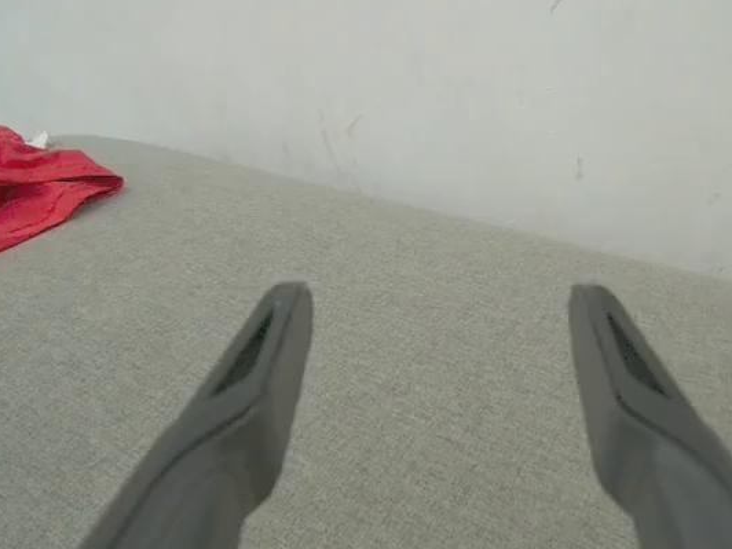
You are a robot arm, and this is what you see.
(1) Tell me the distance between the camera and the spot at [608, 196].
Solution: It's 52.9 cm away.
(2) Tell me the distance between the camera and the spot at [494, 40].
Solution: It's 51.8 cm away.
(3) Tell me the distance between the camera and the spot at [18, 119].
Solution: It's 101.7 cm away.
